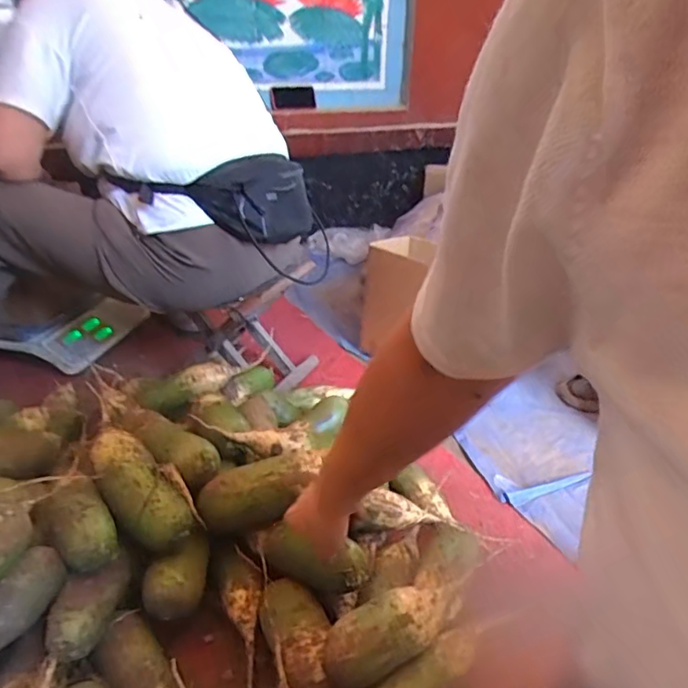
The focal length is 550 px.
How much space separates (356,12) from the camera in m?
1.86

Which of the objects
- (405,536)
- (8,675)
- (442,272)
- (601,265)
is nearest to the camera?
(601,265)

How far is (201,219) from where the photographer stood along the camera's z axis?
898 millimetres

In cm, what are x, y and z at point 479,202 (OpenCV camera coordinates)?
(5.5, -5.7, 22.3)

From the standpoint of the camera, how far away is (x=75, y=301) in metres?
1.17

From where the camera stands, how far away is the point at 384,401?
0.42 metres

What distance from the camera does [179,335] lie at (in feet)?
4.43

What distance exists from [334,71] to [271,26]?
33.2 cm

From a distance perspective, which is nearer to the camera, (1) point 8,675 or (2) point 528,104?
(2) point 528,104

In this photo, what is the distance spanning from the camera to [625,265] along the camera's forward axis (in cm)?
16.6

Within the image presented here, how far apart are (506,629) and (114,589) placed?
445 mm

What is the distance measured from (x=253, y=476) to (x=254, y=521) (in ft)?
0.19

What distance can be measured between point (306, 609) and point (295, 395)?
1.540ft

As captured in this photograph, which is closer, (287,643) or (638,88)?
(638,88)

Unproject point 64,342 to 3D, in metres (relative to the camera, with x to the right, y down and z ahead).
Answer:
(-0.600, -0.004, 1.184)

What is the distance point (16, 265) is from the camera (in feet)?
3.06

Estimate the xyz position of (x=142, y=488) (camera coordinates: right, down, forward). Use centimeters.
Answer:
(-23.2, 16.7, 63.6)

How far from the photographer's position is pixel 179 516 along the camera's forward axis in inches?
24.97

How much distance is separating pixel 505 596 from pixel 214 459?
0.40 metres

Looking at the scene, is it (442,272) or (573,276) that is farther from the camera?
(442,272)

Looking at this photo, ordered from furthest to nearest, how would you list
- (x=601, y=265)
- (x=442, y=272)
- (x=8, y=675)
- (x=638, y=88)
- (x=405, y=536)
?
(x=405, y=536)
(x=8, y=675)
(x=442, y=272)
(x=601, y=265)
(x=638, y=88)

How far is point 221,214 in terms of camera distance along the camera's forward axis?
89.6 centimetres

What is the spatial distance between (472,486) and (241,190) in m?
0.61
